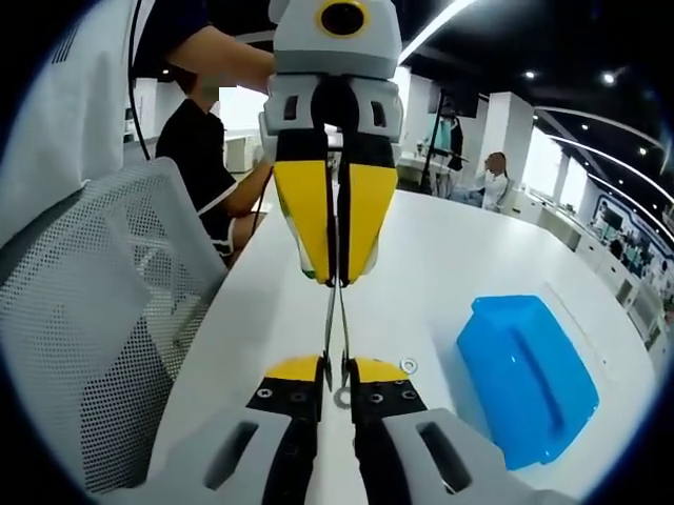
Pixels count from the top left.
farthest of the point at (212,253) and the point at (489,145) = point at (489,145)
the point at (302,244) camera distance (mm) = 78
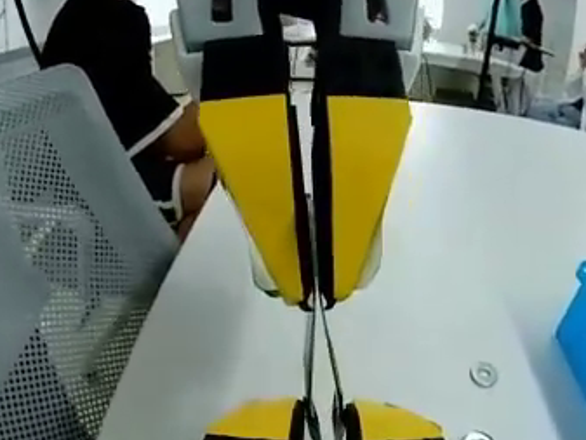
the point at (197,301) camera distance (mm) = 217
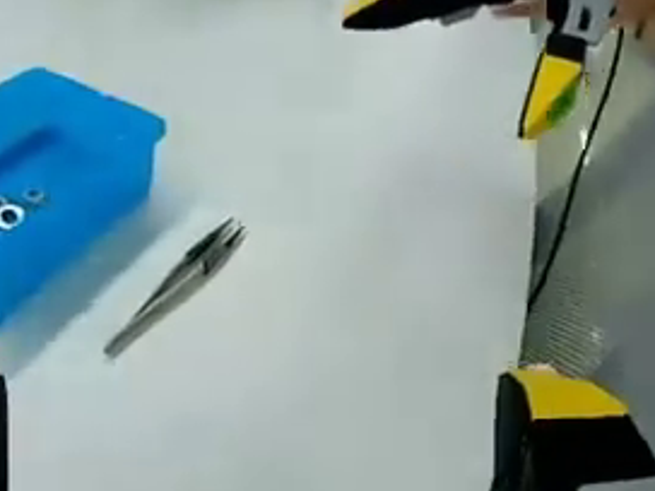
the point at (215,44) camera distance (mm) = 511
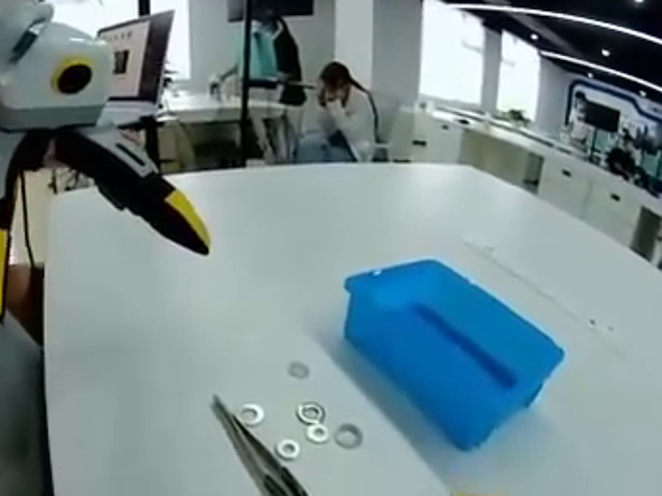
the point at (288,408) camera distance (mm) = 269
